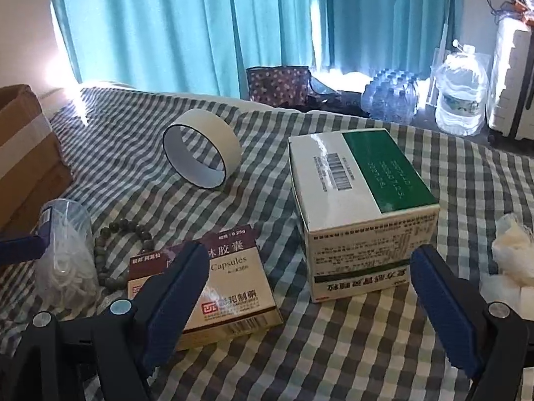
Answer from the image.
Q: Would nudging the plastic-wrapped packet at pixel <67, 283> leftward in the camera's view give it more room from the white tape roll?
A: yes
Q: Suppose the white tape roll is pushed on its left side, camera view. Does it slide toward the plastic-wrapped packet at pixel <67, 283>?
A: no
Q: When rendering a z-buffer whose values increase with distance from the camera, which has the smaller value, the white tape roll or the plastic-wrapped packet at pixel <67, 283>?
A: the plastic-wrapped packet
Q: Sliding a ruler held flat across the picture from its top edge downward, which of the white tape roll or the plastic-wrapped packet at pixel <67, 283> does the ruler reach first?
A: the white tape roll
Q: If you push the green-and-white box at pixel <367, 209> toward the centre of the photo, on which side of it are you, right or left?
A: right
